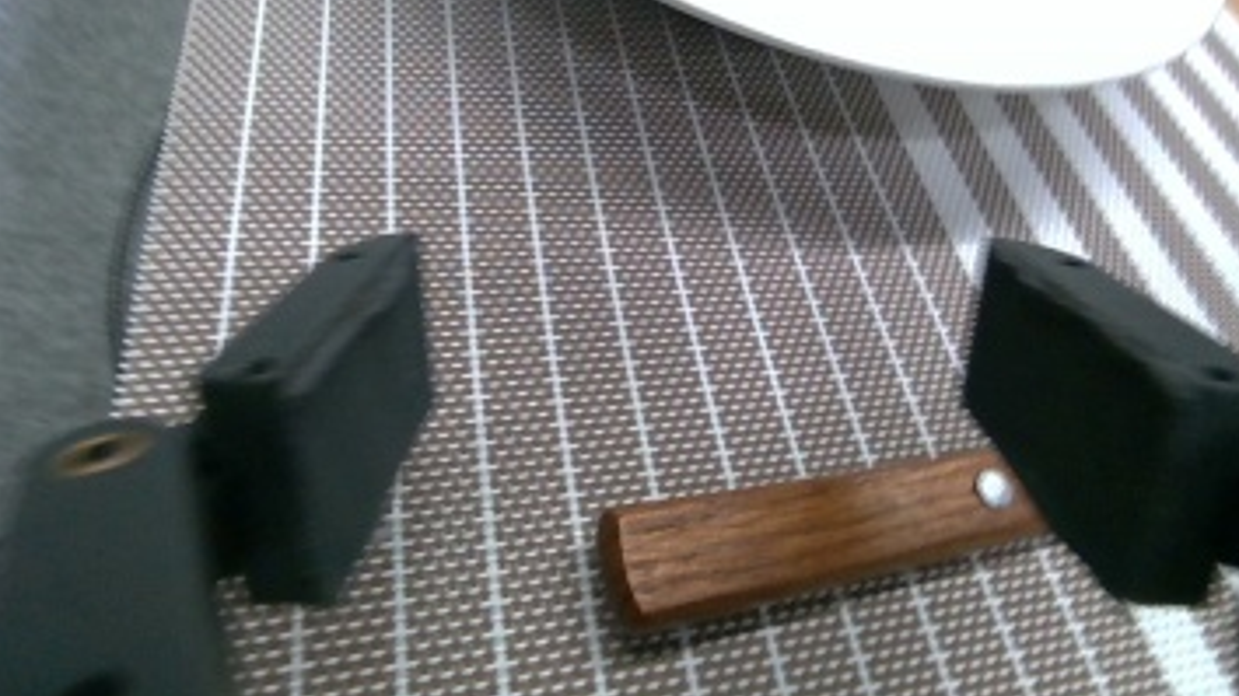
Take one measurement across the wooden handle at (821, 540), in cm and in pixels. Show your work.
Physical span ≈ 1.4 cm
Edge pixels: (812, 482), (829, 585)
Apparent span = √((829 − 812)² + (585 − 482)²) = 104 px
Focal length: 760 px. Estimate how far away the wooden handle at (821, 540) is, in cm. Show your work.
Distance = focal length × physical span ÷ apparent span = 760 × 1.4 ÷ 104 = 10.2 cm
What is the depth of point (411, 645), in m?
0.10
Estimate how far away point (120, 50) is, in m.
0.88
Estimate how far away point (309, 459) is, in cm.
6.6
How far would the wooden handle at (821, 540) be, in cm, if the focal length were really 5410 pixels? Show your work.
Distance = focal length × physical span ÷ apparent span = 5410 × 1.4 ÷ 104 = 72.8 cm
